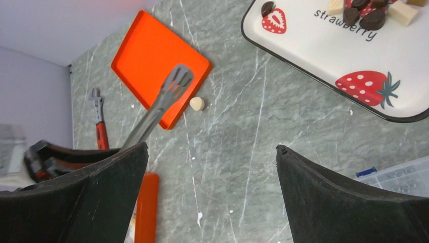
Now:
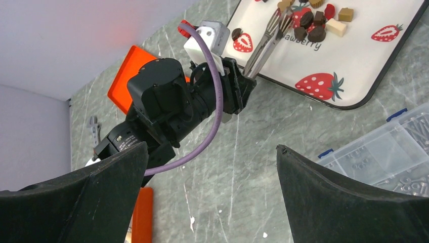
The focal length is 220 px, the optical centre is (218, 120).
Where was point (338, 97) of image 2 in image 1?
[388, 105]
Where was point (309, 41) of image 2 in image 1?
[361, 28]
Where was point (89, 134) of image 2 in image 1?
[91, 107]
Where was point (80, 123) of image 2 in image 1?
[82, 94]
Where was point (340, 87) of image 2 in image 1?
[393, 92]
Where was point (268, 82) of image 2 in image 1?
[301, 73]
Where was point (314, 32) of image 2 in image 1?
[372, 17]
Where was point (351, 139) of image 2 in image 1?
[398, 156]
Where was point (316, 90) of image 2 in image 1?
[362, 92]
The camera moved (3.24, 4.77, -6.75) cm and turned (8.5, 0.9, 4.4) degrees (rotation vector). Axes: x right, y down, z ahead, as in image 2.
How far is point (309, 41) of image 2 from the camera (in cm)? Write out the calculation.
In image 1: (361, 28)
Lens distortion: small
With the camera's turn undone = (361, 28) rotated by (-8.5, -0.9, -4.4) degrees = (343, 55)
Parallax in x = 343 − 309 = 34 px
Pixels from centre = 343 − 218 = 125 px
Depth = (focal length × move right − pixels from centre × move ahead) / parallax = (220 × 3.24 − 125 × (-6.75)) / 34 = (712.8 − (-843.75)) / 34 = 1556.55 / 34 = 45.8 cm
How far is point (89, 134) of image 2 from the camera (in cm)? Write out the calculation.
In image 1: (91, 107)
Lens distortion: small
With the camera's turn undone = (91, 107) rotated by (-8.5, -0.9, -4.4) degrees = (86, 150)
Parallax in y = 150 − 134 = 16 px
Pixels from centre = 150 − 120 = 30 px
Depth = (focal length × move down − pixels from centre × move ahead) / parallax = (220 × 4.77 − 30 × (-6.75)) / 16 = (1049.4 − (-202.5)) / 16 = 1251.9 / 16 = 78.2 cm
